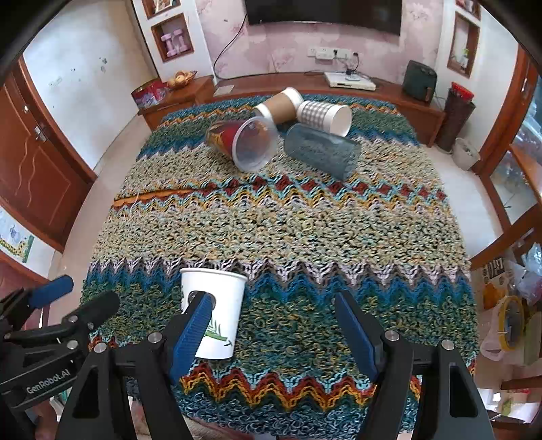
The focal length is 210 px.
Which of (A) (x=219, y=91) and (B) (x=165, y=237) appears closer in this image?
(B) (x=165, y=237)

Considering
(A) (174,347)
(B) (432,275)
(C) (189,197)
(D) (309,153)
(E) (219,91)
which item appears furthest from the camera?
(E) (219,91)

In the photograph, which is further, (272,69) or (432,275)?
(272,69)

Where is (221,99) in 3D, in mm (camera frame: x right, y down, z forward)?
(-353, -932, 1133)

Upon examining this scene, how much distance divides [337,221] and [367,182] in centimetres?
8.9

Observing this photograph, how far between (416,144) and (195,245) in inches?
18.43

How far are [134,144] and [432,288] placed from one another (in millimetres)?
2448

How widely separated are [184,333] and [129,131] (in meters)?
2.837

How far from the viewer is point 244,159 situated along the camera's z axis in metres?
0.302

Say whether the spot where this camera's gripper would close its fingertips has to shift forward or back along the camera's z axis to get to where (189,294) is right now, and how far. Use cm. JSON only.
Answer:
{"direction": "forward", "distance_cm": 5.1}

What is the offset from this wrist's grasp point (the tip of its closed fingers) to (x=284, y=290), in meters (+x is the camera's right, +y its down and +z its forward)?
(0.011, 0.023, 0.109)

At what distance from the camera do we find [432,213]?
0.847 ft

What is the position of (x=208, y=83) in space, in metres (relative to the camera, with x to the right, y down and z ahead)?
(-0.460, -1.094, 1.113)

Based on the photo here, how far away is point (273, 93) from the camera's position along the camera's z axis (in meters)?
1.090

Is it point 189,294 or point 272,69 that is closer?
point 189,294

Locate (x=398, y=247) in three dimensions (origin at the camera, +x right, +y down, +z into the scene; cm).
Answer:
(16.4, 1.1, 24.2)

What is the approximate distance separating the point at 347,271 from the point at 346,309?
14.7cm

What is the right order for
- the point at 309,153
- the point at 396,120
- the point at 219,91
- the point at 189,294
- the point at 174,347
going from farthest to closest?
1. the point at 219,91
2. the point at 396,120
3. the point at 309,153
4. the point at 189,294
5. the point at 174,347

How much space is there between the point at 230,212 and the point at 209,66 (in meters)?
1.556

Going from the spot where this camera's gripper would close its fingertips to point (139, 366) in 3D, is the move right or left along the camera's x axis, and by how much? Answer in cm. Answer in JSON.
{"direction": "left", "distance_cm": 5.2}

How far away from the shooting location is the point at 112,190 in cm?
137.4

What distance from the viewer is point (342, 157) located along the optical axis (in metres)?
0.259

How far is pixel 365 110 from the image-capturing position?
39.9cm

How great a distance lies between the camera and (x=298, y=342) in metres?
0.209

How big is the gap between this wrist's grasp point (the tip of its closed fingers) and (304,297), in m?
0.112

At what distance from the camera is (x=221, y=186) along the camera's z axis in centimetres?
31.5

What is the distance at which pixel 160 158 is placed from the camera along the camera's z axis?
0.385m
